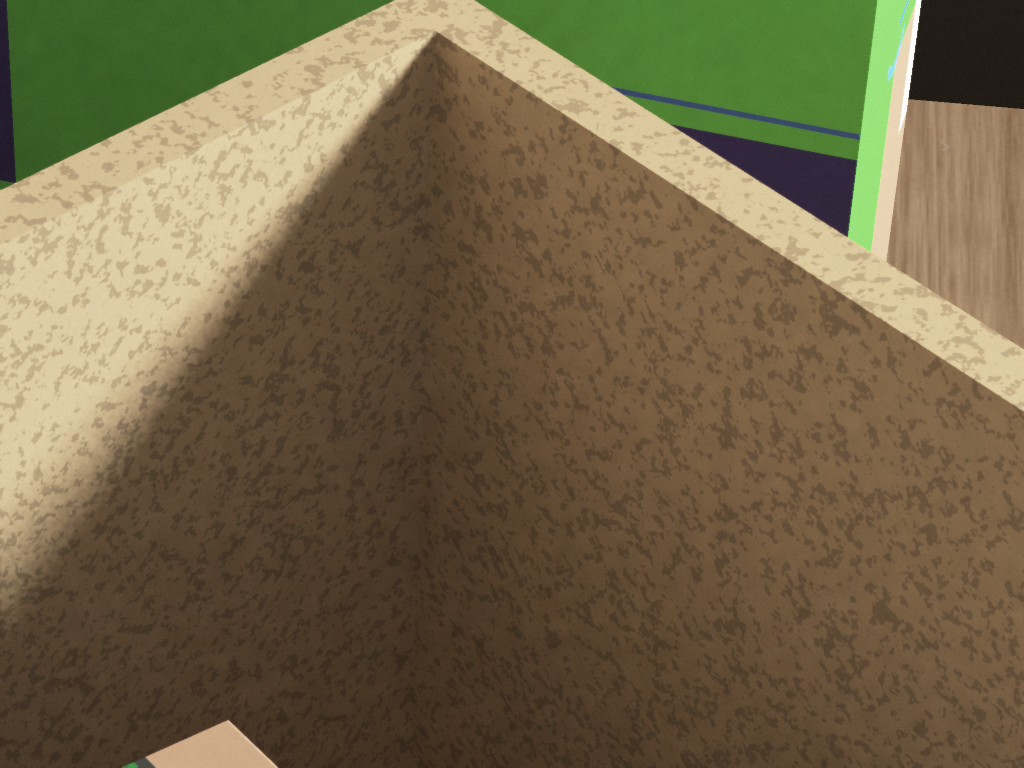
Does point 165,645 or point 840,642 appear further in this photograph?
point 165,645

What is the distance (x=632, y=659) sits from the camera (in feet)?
1.804

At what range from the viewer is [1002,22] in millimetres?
1018

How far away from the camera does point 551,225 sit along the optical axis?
519mm

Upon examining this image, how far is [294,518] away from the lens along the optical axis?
554 mm

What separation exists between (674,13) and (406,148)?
0.212ft

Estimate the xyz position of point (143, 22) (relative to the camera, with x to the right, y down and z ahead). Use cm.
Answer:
(-5.9, -5.8, 60.2)

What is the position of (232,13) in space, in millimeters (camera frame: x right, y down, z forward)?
(-44, -59, 597)

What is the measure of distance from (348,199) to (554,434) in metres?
0.046

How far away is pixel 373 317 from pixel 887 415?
0.092 meters

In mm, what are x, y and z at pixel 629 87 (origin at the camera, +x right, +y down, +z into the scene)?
(18, -46, 585)

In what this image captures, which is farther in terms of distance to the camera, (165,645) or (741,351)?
(165,645)

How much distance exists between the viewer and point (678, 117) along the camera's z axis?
0.586 m

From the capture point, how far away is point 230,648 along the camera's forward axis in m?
0.559

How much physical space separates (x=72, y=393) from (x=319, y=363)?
0.156 ft

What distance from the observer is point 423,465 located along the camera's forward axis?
570 millimetres

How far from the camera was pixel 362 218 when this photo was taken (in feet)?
1.737

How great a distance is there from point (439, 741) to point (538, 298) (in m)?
0.101

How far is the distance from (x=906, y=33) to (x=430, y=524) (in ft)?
0.387

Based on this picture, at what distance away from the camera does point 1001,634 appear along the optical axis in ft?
1.587

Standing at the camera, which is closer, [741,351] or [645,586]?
[741,351]
